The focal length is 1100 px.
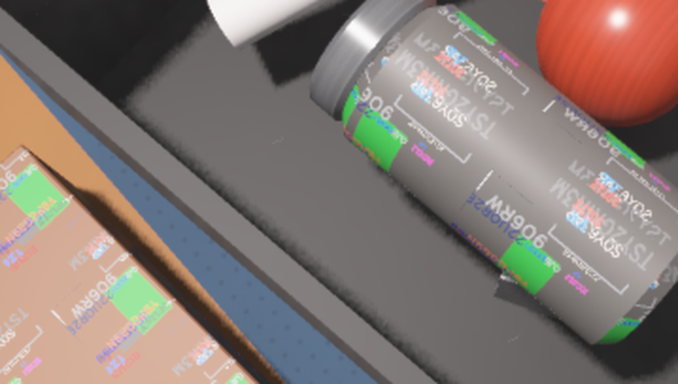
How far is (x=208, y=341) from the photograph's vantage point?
15.53 inches

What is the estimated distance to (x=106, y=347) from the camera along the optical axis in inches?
15.63

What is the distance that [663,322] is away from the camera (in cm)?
44.3

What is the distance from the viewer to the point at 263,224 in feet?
1.531

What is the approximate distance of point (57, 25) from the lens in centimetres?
43.0

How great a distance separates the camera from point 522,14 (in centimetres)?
48.0

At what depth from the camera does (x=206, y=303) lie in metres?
0.464

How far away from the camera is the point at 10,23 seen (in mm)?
369

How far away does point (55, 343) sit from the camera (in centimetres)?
39.9
